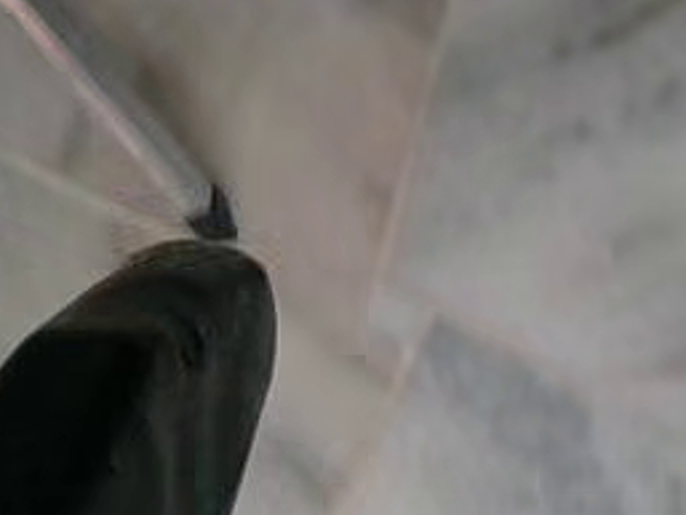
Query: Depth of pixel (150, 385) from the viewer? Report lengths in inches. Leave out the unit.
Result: 3.0
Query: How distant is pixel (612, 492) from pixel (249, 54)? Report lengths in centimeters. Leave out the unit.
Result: 35.4
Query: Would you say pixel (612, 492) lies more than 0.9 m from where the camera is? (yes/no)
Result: No
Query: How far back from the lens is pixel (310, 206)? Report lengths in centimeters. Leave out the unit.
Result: 69.6
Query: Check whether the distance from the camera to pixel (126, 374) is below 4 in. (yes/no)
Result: Yes
